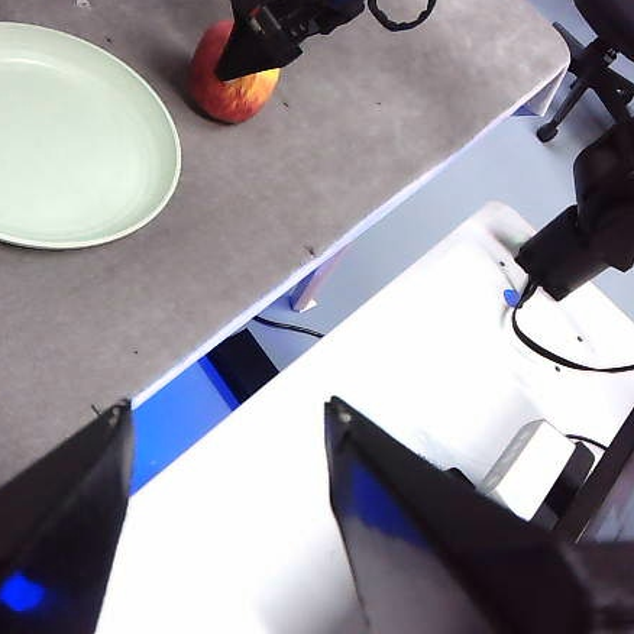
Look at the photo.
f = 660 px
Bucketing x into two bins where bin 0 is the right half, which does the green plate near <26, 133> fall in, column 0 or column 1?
column 1
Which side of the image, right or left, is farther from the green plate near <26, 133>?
right
